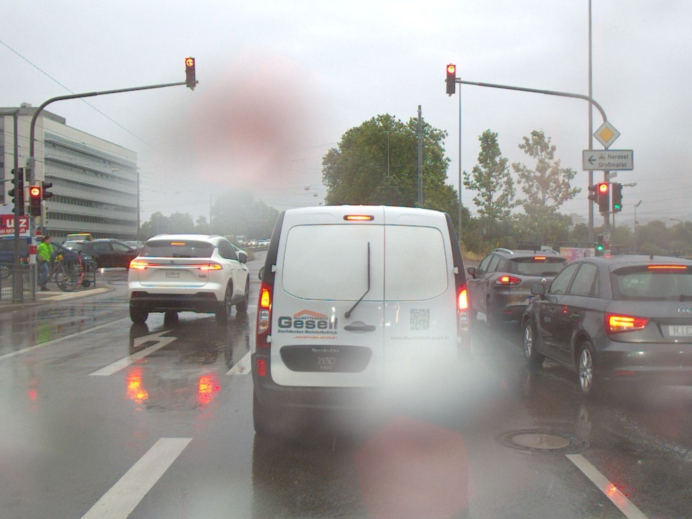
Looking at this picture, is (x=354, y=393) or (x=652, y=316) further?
(x=652, y=316)

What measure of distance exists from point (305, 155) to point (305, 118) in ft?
0.99

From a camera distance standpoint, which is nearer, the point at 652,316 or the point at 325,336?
the point at 325,336

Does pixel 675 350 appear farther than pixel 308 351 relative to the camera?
Yes

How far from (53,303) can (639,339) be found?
53.2 feet

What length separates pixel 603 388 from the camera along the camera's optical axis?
24.0 feet

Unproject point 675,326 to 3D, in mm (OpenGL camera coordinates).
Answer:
(3133, -607, -7196)

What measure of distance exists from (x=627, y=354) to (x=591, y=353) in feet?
1.78

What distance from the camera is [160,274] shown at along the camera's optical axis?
14.1 m

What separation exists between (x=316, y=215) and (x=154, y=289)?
9.07m

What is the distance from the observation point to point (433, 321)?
228 inches

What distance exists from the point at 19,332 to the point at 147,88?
303 inches

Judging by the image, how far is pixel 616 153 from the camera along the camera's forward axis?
22726 millimetres

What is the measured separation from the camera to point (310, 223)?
583cm

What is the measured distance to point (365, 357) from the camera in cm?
575

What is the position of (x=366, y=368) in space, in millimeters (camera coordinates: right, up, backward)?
(149, -767, -5697)

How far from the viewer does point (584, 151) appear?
2277cm

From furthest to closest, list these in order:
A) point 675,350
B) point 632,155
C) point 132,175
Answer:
point 632,155, point 132,175, point 675,350

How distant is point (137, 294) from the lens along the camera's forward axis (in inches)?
565

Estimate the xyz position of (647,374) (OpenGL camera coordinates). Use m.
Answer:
(2.82, -1.02, -7.10)

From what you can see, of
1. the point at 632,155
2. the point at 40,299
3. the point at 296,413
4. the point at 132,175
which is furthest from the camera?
the point at 632,155

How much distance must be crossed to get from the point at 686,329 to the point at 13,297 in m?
16.3

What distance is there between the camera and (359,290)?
5772 mm
